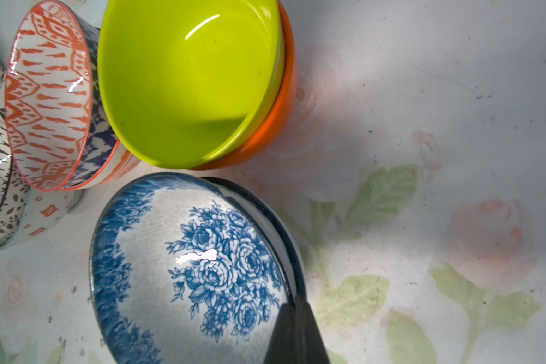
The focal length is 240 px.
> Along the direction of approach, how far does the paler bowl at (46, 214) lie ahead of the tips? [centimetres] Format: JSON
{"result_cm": 10.6}
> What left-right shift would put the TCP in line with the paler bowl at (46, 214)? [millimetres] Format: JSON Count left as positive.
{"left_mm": 212}
